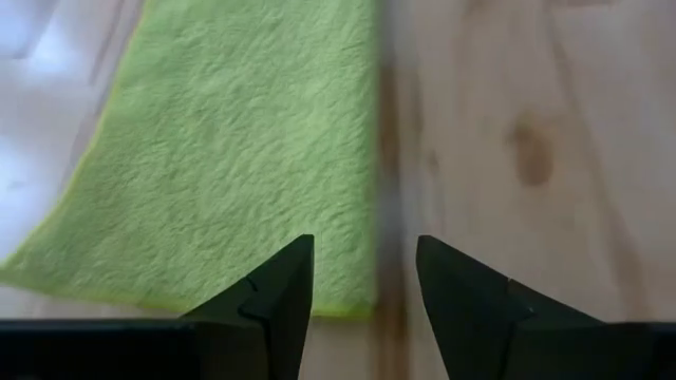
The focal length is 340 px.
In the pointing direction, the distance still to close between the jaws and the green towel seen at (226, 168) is 7.6 centimeters.
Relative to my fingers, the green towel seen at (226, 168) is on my left.
